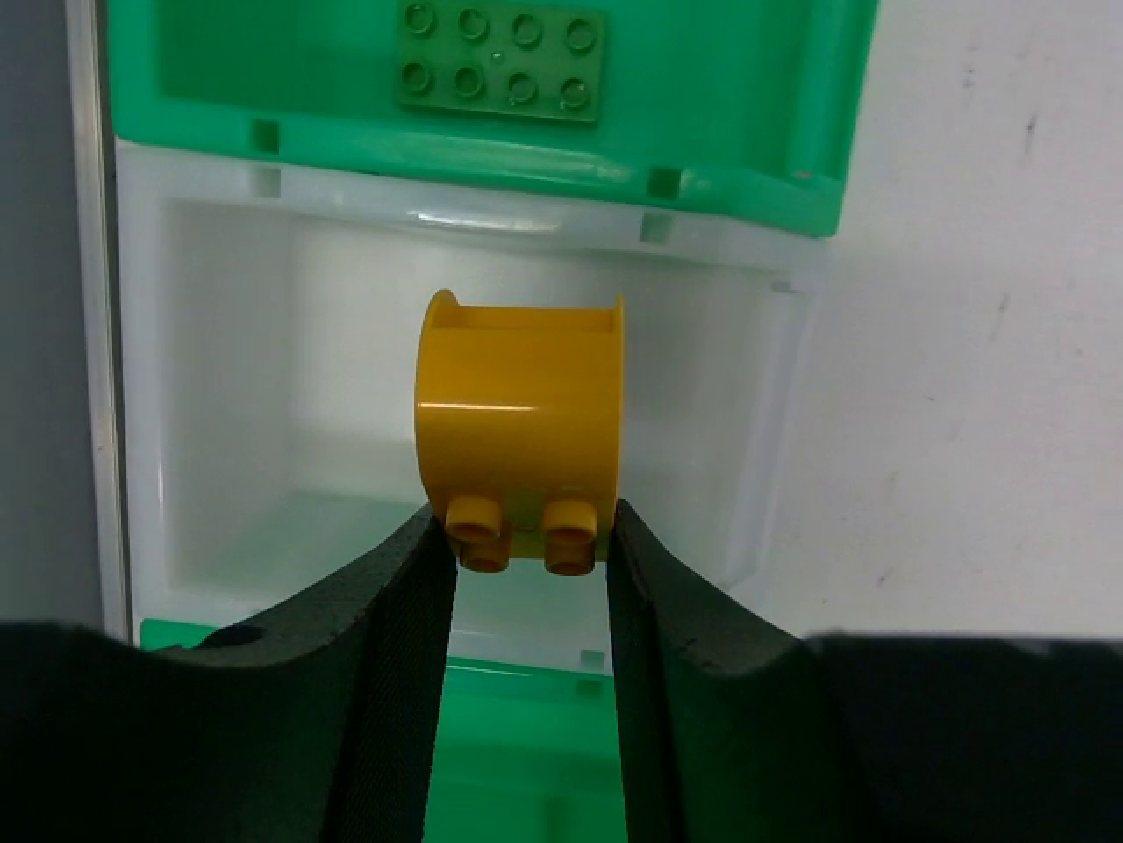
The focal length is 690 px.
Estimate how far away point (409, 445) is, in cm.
24.9
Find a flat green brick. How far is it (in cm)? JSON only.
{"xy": [502, 58], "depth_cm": 20.5}
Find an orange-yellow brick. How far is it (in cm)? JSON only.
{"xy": [522, 422], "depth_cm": 11.4}
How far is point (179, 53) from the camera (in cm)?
15.4
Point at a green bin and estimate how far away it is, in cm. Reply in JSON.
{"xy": [737, 106], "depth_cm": 21.5}
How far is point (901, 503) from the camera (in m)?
0.25
